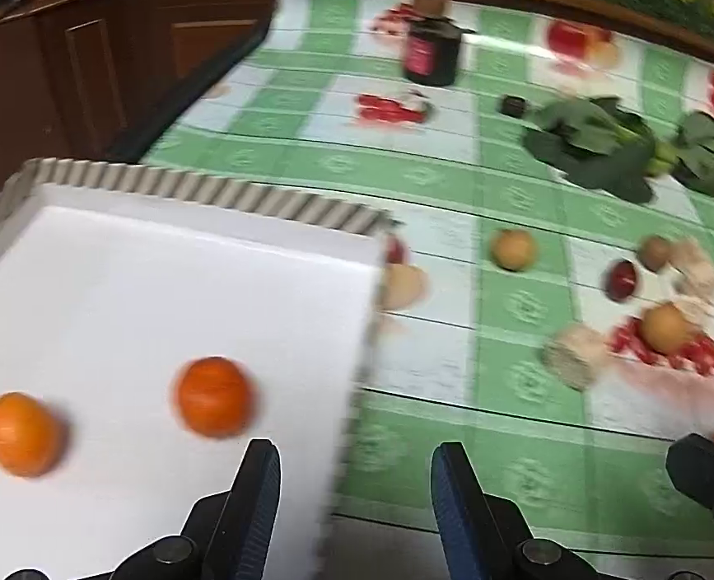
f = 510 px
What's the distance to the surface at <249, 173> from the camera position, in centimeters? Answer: 33.9 centimeters
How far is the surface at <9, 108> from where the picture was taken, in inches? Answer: 45.7 inches
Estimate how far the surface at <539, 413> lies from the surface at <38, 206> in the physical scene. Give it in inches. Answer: 12.4 inches
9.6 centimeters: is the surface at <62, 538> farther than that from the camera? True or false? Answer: true
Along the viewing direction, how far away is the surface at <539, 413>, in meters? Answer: 0.219 meters
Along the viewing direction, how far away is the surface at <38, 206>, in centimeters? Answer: 27.6 centimeters
